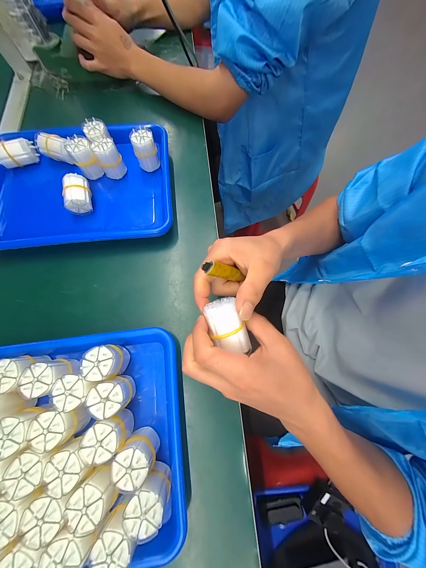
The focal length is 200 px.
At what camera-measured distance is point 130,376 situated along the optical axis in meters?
0.279

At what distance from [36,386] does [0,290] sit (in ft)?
0.682

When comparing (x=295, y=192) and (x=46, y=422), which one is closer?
(x=46, y=422)

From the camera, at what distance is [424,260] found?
0.604 ft

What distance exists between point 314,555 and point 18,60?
1329 millimetres

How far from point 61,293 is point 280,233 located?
13.81 inches

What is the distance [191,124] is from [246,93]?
0.125 meters

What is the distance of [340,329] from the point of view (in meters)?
0.358

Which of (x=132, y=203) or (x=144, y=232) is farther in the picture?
(x=132, y=203)

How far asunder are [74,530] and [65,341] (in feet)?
0.630

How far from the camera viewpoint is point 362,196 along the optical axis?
0.293 meters

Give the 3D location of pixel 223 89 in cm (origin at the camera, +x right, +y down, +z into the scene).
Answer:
(2.0, -37.7, 38.1)

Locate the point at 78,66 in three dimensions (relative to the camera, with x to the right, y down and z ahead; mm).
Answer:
(-303, -490, 443)

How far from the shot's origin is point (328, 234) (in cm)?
33.1

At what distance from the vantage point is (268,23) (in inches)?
11.68

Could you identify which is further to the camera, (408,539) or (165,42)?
(165,42)

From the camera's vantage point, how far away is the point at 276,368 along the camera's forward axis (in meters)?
0.182

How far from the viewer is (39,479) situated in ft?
0.657

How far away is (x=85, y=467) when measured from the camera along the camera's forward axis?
0.673 feet

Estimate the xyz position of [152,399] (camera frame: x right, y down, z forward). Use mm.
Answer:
(-84, 162, 275)

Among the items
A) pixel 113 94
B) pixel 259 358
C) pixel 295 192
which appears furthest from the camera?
pixel 295 192

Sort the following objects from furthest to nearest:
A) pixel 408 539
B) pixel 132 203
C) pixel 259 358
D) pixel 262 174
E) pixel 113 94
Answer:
pixel 262 174 > pixel 113 94 > pixel 132 203 > pixel 408 539 > pixel 259 358

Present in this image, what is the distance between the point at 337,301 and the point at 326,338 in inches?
2.88
